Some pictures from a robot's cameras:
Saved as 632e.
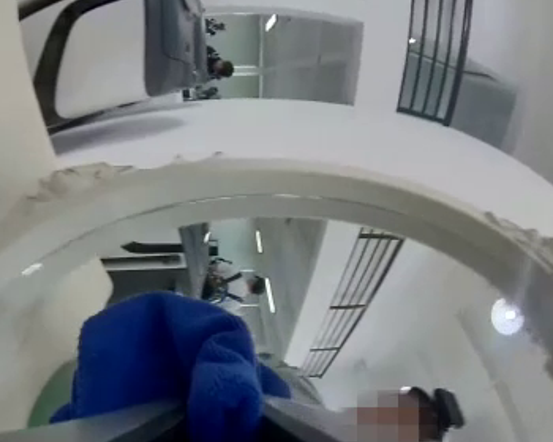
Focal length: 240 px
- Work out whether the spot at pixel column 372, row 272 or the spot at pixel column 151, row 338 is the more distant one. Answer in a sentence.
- The spot at pixel column 372, row 272 is further away.
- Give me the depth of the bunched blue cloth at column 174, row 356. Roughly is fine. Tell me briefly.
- Close to 4 inches.
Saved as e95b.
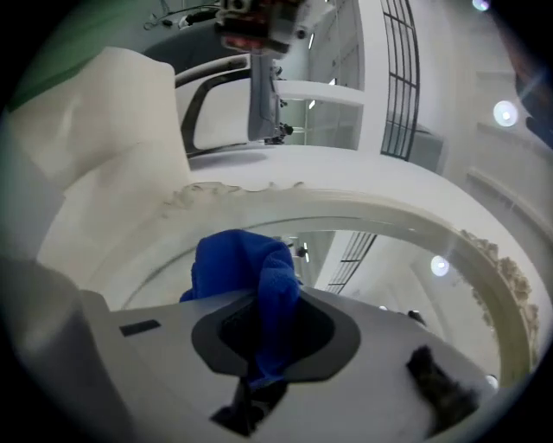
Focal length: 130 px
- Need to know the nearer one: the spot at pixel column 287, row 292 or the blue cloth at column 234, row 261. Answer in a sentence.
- I'd say the spot at pixel column 287, row 292.
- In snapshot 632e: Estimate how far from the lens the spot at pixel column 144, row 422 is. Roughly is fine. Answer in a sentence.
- It's roughly 2 inches from the lens.
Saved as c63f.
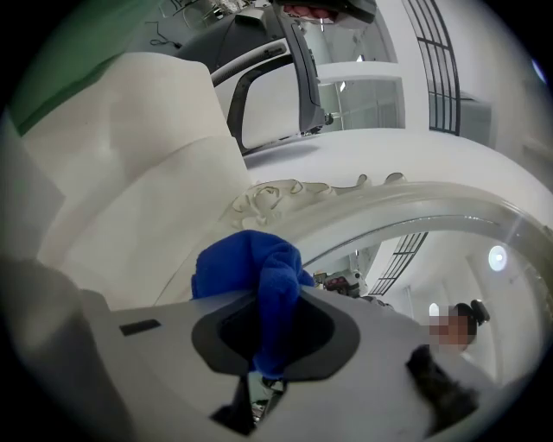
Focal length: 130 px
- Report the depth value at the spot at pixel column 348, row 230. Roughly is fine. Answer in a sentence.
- The spot at pixel column 348, row 230 sits about 5 inches away.
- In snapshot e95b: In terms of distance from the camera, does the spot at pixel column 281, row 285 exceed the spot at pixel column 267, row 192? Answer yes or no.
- No
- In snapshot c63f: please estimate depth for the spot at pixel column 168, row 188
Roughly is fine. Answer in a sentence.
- That's 6 inches.
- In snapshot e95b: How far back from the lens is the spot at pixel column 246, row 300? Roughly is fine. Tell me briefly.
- Roughly 3 inches.
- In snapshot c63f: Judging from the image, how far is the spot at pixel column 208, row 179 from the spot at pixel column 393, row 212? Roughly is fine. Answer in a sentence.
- It comes to 11 inches.
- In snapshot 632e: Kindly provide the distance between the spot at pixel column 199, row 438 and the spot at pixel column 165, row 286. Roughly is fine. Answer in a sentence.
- It comes to 36 inches.
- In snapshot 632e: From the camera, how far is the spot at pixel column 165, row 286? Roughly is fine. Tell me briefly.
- 34 inches from the camera.
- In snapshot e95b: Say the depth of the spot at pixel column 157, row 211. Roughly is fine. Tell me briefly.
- Roughly 8 inches from the viewpoint.
